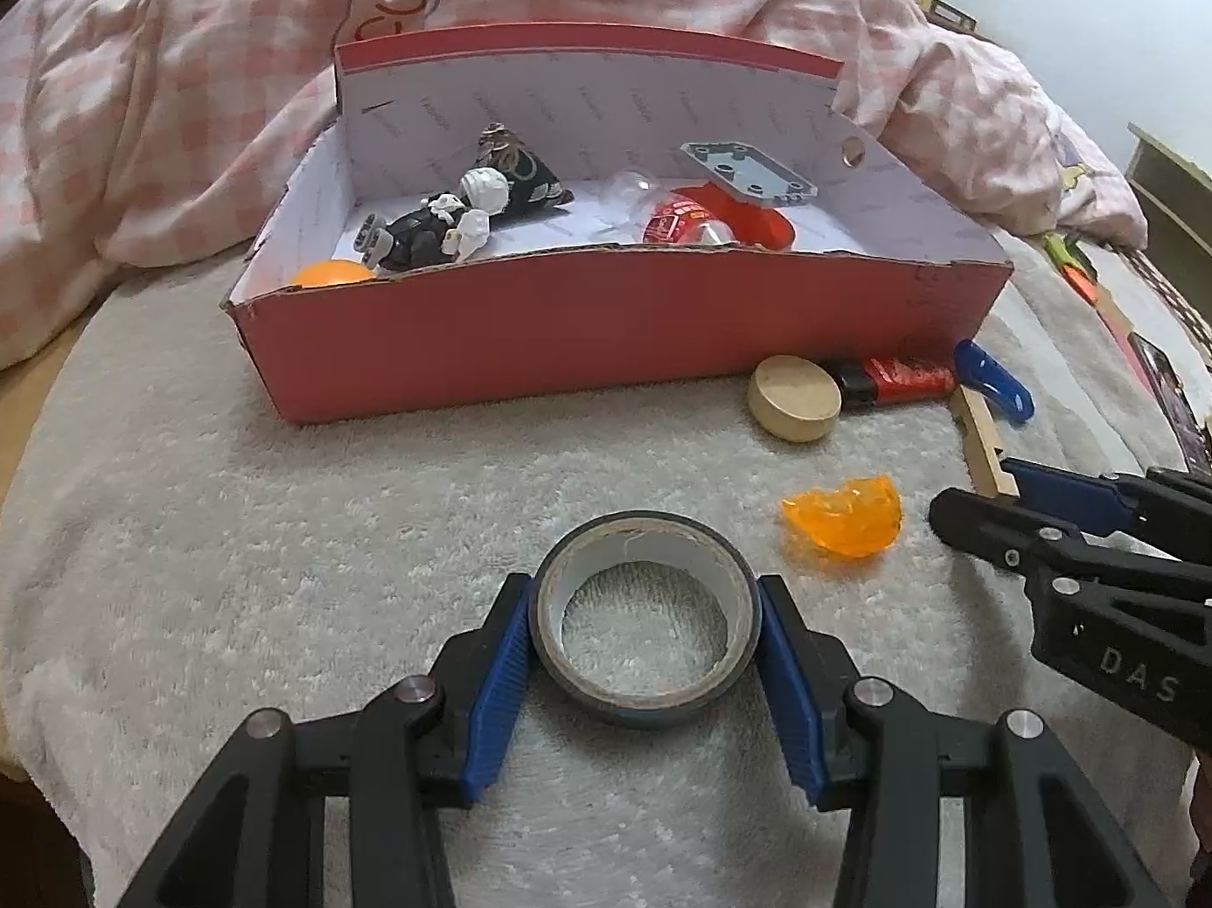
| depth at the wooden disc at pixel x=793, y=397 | 16.1 centimetres |
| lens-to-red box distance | 15.5 centimetres |
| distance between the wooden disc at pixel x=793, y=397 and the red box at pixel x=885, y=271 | 5.3 centimetres |
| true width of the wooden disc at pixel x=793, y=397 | 2.9 centimetres |
